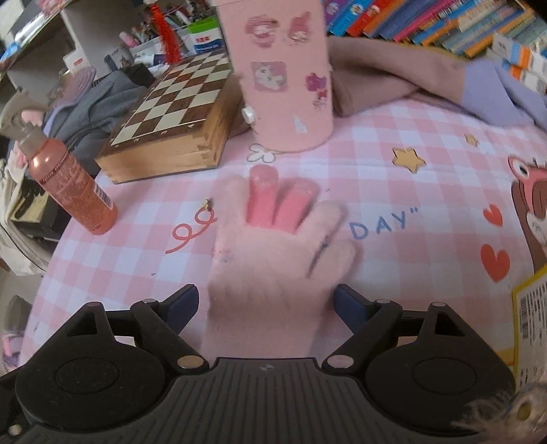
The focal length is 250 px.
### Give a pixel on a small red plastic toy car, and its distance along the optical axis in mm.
can't see any small red plastic toy car

